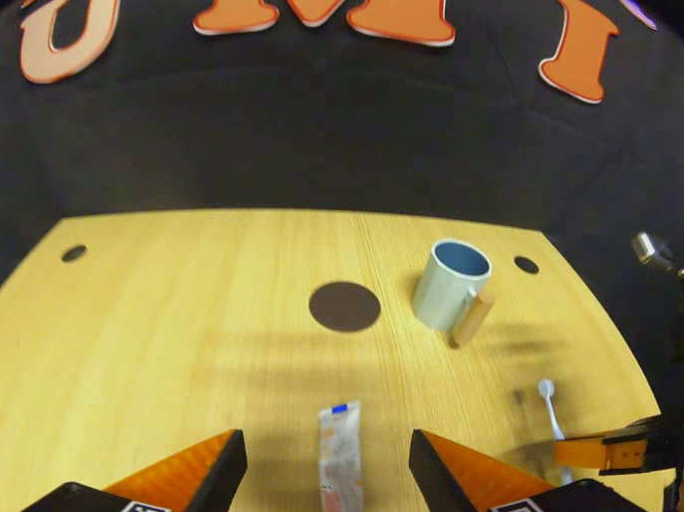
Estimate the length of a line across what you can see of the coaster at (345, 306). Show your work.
Actual span: about 8.6 cm
Opposite edges: (309, 307), (381, 307)
Span in the image = 381 - 309 = 72 px
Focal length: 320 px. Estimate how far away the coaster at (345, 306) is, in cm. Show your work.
Distance = focal length * actual span / span in the image = 320 * 8.6 / 72 = 38.2 cm
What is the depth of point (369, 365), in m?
0.326
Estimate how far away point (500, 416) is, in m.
0.279
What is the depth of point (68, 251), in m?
0.428
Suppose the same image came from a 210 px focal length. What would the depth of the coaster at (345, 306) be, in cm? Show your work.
Distance = focal length * actual span / span in the image = 210 * 8.6 / 72 = 25.1 cm
